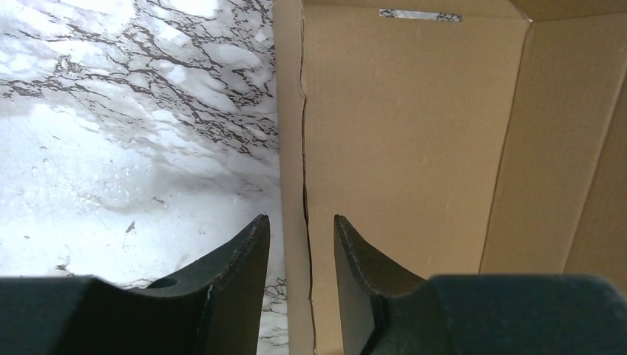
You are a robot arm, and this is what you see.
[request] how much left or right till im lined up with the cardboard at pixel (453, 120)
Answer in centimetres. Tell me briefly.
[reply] From here, 10.0 cm to the right.
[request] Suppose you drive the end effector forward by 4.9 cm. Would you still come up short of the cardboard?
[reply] Yes.
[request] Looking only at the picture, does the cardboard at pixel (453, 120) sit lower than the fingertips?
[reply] No.
